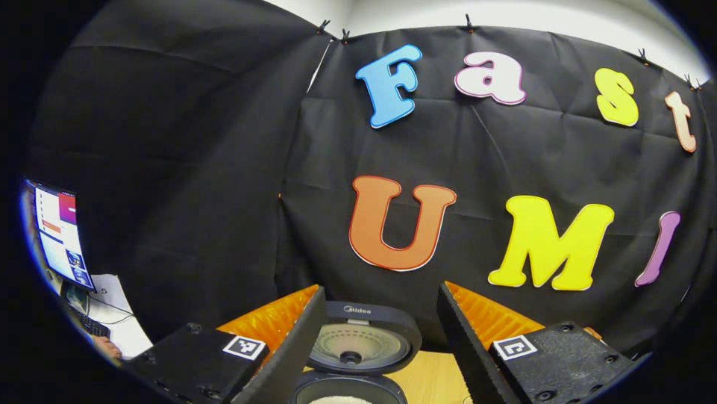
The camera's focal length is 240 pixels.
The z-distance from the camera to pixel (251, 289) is 73.4 cm.
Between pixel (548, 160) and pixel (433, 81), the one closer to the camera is pixel (548, 160).
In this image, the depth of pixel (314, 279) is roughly 76.2 cm.
